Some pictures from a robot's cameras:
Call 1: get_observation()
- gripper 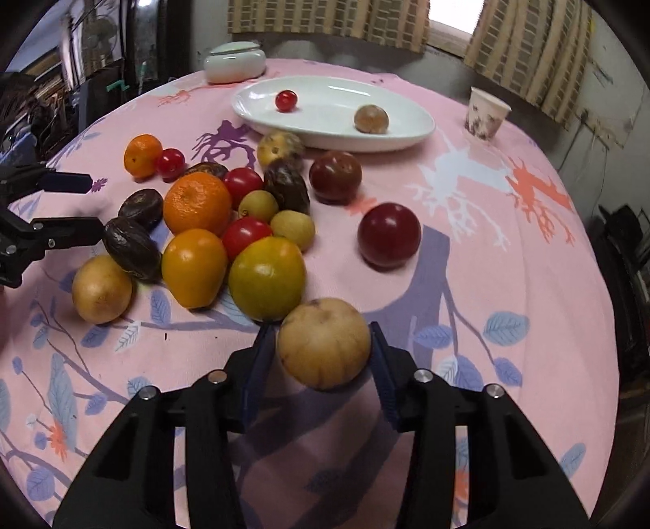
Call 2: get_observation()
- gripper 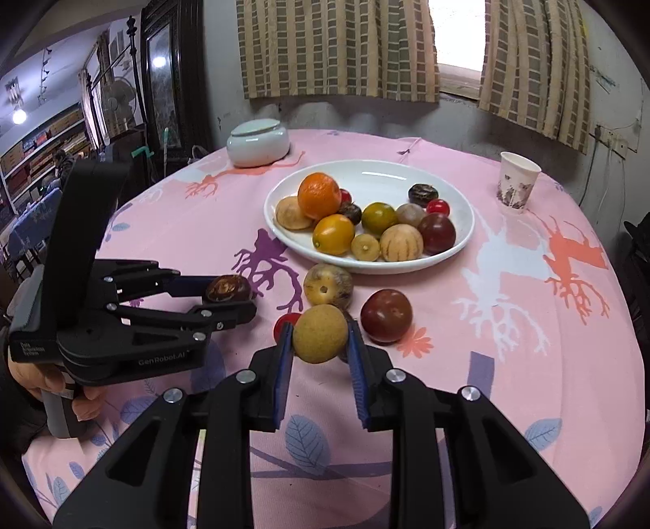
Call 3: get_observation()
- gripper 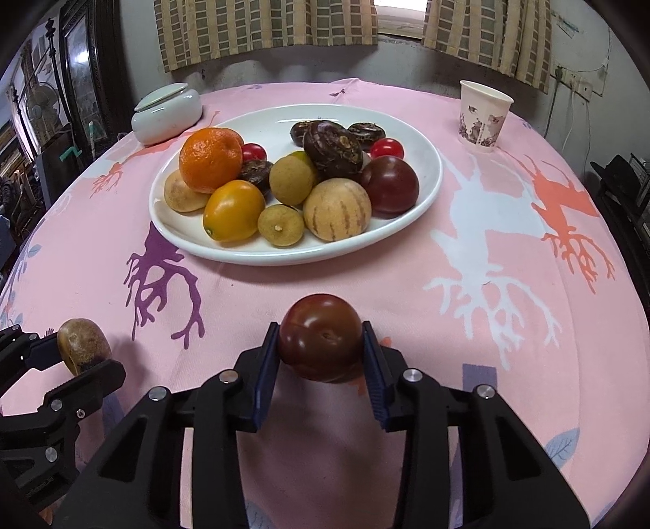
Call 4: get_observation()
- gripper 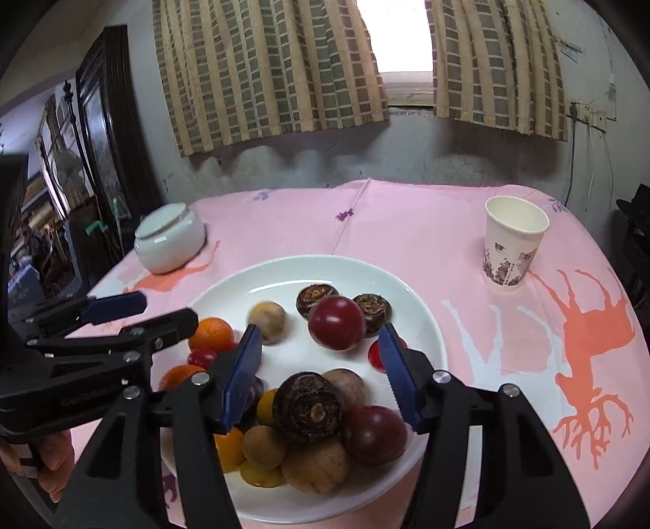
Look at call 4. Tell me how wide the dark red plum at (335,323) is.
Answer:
40 mm
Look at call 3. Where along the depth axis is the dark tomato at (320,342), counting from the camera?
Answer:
97 mm
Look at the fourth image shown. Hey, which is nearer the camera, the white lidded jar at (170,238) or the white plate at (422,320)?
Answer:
the white plate
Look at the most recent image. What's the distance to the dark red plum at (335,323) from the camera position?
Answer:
167 mm
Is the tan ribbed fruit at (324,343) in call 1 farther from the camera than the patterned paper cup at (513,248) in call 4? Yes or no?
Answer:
no
